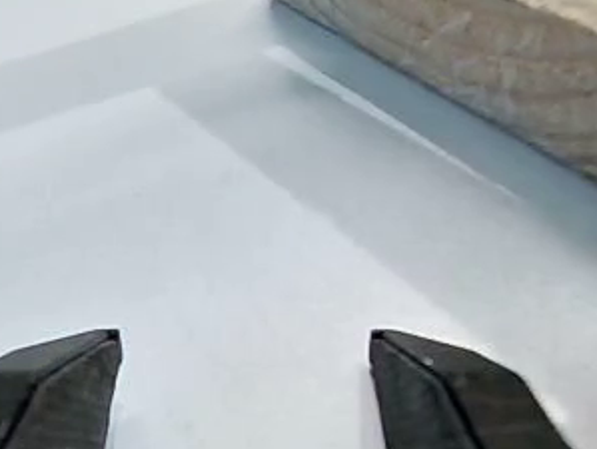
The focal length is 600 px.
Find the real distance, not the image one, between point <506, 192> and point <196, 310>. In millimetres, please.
66 mm.

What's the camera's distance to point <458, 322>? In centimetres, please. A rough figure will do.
11 cm.

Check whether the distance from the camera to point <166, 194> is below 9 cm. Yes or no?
No.

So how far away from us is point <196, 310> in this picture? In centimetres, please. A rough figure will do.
12 cm.

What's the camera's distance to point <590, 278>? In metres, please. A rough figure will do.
0.11 m.

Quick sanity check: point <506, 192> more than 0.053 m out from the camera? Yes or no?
Yes.

